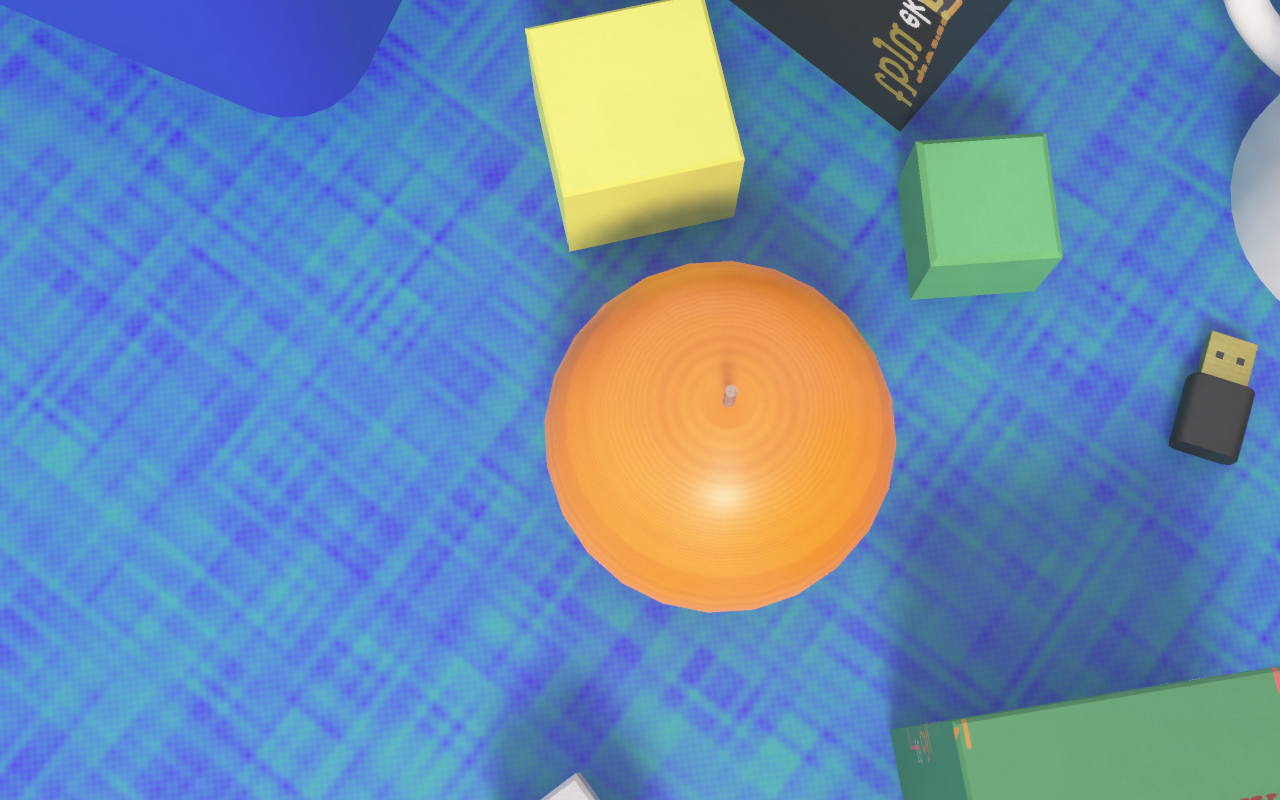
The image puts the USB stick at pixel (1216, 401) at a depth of 40.7cm.
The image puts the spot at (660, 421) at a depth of 34.2cm.
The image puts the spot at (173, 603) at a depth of 40.4cm.
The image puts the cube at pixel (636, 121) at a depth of 38.6cm.
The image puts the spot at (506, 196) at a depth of 42.7cm.
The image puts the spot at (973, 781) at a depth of 31.7cm.
